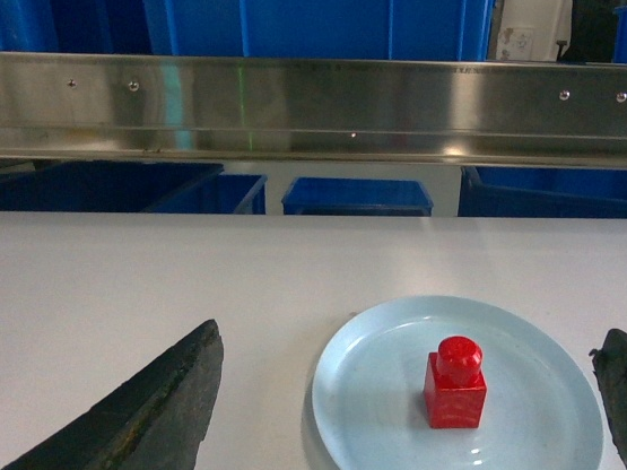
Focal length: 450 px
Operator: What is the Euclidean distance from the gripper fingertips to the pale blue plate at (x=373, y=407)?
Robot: About 8.9 inches.
